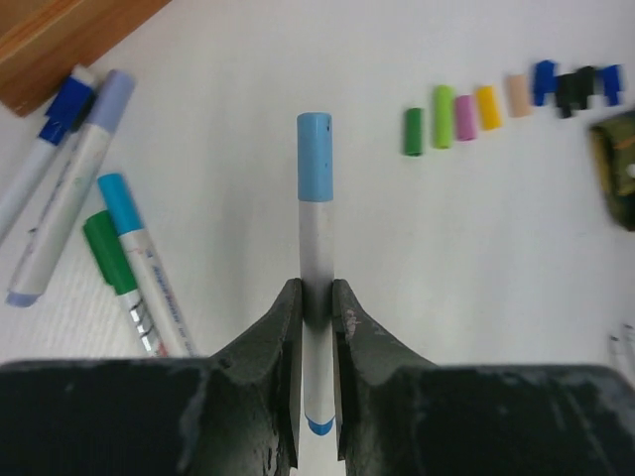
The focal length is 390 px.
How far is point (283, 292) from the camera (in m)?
0.128
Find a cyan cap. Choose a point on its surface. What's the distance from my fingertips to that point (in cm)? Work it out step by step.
Where the fingertips would meet: pixel (317, 287), depth: about 14.9 cm
Cyan cap: pixel (115, 192), depth: about 19.0 cm
Forward = object depth - fingertip depth = 19.0 - 14.9 = 4.1 cm
Right of the fingertips: about -10.0 cm
Down from the fingertips: about -4.1 cm
Straight-line distance = sqrt(forward^2 + right^2 + down^2) = sqrt(4.1^2 + (-10.0)^2 + (-4.1)^2) = 11.6 cm
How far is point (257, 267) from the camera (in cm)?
22.3
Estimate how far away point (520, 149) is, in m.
0.296
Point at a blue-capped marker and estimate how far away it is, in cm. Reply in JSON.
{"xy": [75, 94], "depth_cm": 18.1}
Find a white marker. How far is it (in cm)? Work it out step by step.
Location: (43, 253)
Edge pixels: (19, 305), (124, 73)
Size in pixels = sqrt((124 - 19)^2 + (305 - 73)^2) = 255 px
Actual size: about 12.2 cm
Depth = focal length * actual size / size in pixels = 390 * 12.2 / 255 = 18.7 cm
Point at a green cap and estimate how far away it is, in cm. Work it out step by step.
Location: (100, 233)
Edge pixels: (93, 215), (124, 293)
Size in pixels = sqrt((124 - 93)^2 + (293 - 215)^2) = 84 px
Actual size: about 4.0 cm
Depth = focal length * actual size / size in pixels = 390 * 4.0 / 84 = 18.6 cm
